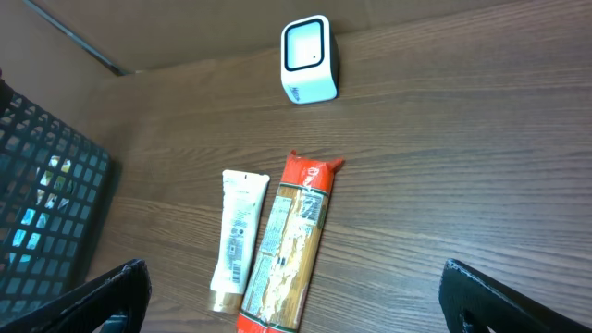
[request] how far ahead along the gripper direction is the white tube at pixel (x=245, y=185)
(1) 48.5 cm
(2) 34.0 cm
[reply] 2
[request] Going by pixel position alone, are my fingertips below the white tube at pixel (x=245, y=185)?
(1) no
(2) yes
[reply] 2
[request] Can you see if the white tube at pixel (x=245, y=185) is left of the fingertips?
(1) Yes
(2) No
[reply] 1
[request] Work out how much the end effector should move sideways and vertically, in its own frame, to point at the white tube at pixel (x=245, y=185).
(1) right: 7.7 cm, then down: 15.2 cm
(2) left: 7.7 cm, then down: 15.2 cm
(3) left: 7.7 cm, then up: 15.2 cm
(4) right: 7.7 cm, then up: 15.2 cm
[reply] 2
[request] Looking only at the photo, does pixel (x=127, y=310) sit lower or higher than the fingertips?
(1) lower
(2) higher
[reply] 1
